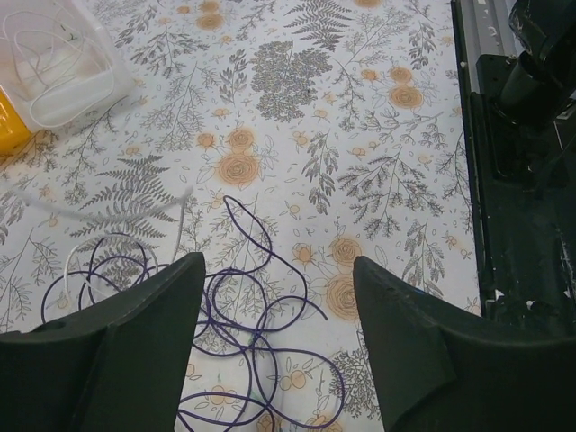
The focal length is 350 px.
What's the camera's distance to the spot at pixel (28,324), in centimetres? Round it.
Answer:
The camera is 29 centimetres from the spot at pixel (28,324).
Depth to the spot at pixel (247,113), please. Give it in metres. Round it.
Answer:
I'd estimate 0.41 metres.
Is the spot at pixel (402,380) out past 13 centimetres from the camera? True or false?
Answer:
False
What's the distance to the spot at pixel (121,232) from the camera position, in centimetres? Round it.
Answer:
It's about 33 centimetres away.
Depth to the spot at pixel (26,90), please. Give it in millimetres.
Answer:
That's 426 millimetres.
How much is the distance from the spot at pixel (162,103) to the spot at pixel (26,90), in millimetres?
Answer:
I get 169 millimetres.
